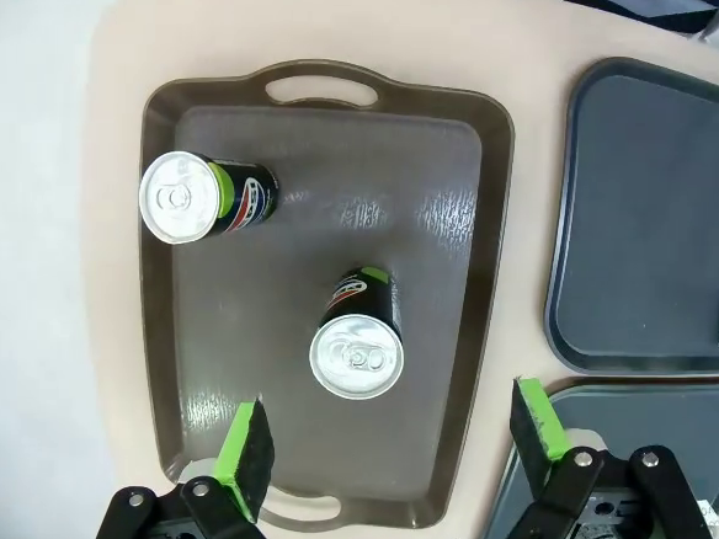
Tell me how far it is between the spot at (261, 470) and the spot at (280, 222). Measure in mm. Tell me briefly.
Estimated: 252 mm.
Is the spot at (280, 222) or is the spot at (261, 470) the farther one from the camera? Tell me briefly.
The spot at (280, 222) is farther.
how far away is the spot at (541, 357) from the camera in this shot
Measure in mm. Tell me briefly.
Roughly 356 mm from the viewpoint.
